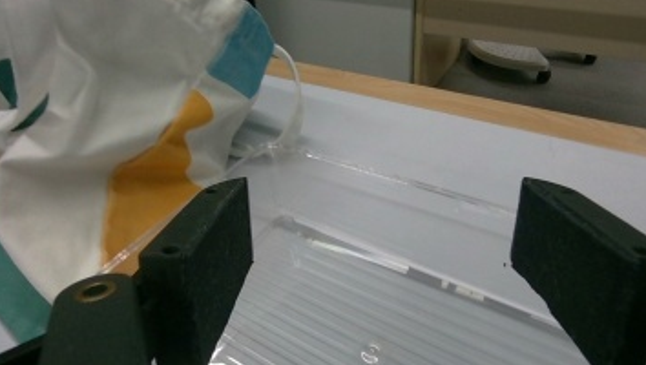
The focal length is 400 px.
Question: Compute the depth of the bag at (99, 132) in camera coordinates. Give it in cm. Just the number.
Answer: 28.2

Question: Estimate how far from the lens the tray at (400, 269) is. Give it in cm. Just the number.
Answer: 29.1

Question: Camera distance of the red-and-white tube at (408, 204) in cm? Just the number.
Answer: not in frame

